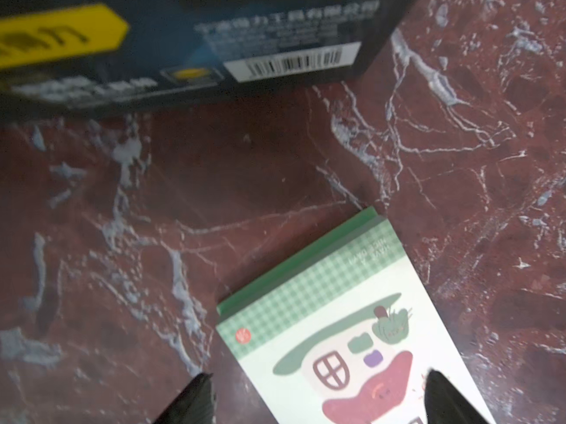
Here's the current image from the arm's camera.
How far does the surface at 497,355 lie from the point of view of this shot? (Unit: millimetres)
roughly 142 mm

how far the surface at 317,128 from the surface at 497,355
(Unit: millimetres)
roughly 146 mm

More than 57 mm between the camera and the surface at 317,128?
yes

